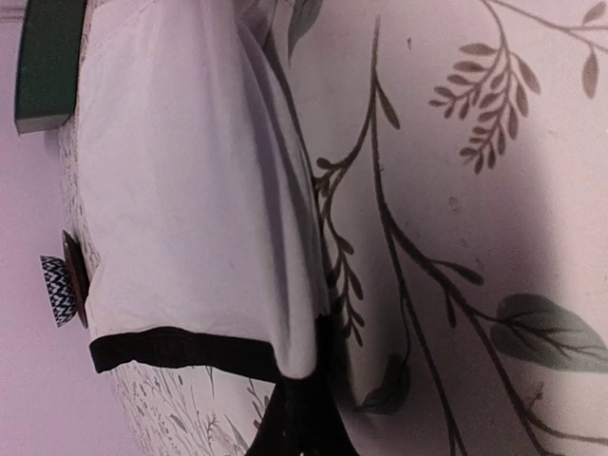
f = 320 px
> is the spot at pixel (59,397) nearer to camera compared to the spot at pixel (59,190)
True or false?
true
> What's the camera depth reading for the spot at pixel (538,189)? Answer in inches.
~1.9 in
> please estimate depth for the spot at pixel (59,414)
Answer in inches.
~16.4 in
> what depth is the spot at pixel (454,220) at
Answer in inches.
~2.4 in
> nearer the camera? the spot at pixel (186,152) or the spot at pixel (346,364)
the spot at pixel (346,364)
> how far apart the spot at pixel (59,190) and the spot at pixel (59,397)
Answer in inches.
~15.8 in
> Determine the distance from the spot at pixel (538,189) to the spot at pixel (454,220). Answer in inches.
~0.7 in
